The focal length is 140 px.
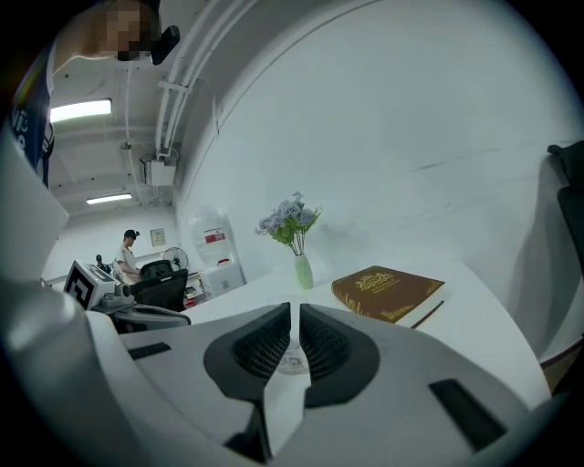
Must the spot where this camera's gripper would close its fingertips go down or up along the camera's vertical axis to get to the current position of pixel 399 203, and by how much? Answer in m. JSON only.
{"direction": "up", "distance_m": 0.158}

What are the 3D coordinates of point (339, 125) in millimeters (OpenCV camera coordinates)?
(189, -451, 462)

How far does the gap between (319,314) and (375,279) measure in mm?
297

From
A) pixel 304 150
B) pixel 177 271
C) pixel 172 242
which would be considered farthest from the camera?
pixel 172 242

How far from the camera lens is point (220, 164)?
1168 millimetres

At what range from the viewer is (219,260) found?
43.26 inches

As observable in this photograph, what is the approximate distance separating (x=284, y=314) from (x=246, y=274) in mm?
1119

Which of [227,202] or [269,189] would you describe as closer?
[269,189]

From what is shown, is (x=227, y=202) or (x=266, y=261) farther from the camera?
(x=227, y=202)

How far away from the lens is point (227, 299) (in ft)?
1.78

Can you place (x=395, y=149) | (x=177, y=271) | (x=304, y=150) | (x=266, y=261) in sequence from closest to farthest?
1. (x=395, y=149)
2. (x=304, y=150)
3. (x=266, y=261)
4. (x=177, y=271)

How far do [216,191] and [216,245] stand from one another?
1.967 ft

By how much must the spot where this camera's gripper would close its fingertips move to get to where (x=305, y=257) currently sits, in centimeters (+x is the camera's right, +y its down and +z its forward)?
(4.7, 2.8, 37.8)

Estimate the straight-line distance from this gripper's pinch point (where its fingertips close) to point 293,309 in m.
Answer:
0.31

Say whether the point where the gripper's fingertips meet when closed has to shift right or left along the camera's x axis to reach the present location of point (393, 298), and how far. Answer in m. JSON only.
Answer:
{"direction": "right", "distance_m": 0.194}

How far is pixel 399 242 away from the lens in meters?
0.41

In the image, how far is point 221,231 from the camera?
1143mm

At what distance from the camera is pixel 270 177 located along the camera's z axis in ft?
2.49

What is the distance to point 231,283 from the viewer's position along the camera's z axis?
1075mm

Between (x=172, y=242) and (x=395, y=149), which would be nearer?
(x=395, y=149)

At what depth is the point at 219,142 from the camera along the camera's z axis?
1147mm

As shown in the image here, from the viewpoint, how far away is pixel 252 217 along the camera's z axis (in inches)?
36.64

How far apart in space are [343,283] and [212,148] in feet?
5.89

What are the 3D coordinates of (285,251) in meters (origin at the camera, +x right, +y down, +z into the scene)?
(-0.050, 0.093, 0.775)

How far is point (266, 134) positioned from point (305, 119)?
28.4 centimetres

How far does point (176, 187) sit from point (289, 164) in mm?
4372

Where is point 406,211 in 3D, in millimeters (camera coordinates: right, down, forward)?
(375, -80, 381)
